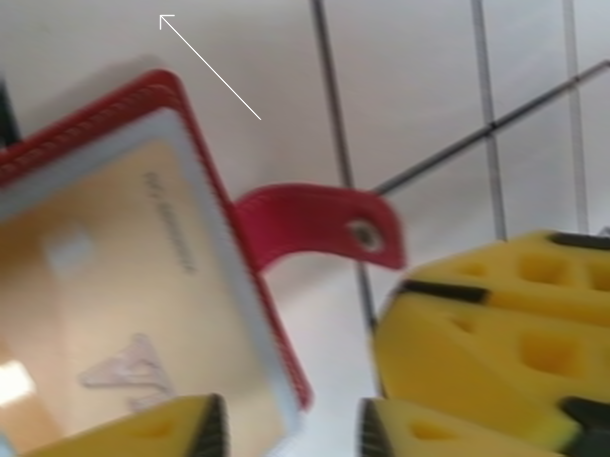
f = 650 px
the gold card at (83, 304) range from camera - 5.0 inches
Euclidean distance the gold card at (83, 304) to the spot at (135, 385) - 0.9 inches
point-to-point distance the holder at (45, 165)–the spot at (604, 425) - 4.2 inches
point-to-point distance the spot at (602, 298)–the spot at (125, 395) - 3.8 inches
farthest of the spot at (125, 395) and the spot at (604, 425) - the spot at (125, 395)
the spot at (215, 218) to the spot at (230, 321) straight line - 1.0 inches
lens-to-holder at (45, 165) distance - 4.9 inches
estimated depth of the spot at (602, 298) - 4.7 inches
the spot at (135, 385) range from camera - 5.4 inches
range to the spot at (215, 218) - 5.8 inches
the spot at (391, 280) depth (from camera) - 8.9 inches
